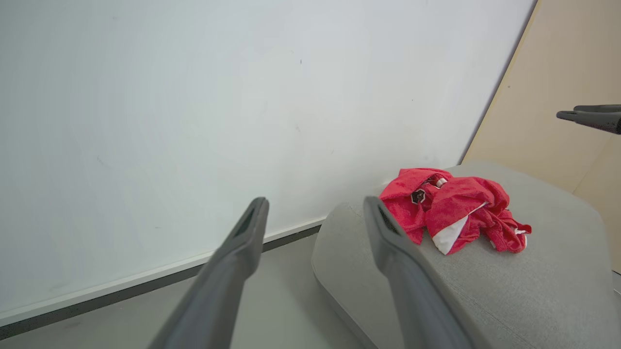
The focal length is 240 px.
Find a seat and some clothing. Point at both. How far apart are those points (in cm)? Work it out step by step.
Seat: at (533, 286), depth ≈ 38.3 cm
Clothing: at (451, 213), depth ≈ 41.2 cm
Difference in the image plane ≈ 18.0 cm
Depth difference = 41.2 - 38.3 = 2.9 cm
Distance = sqrt(difference in the image plane^2 + depth difference^2) = sqrt(18.0^2 + 2.9^2) = 18.2 cm
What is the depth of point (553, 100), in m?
1.031
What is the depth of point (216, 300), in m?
0.063
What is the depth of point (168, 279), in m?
0.626
